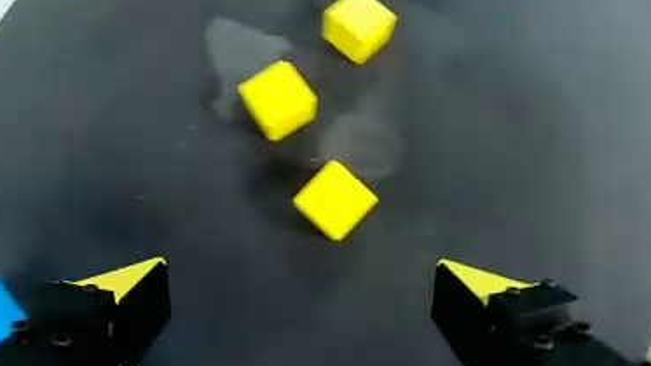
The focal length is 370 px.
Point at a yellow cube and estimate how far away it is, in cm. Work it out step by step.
Location: (335, 201)
Endpoints: (312, 180), (359, 222)
Size in pixels = sqrt((359 - 312)^2 + (222 - 180)^2) = 63 px
Real size: about 3.3 cm
Depth = focal length * real size / size in pixels = 370 * 3.3 / 63 = 19.4 cm
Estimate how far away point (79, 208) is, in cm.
21.4
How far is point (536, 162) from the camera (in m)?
0.22
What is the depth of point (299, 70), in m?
0.24
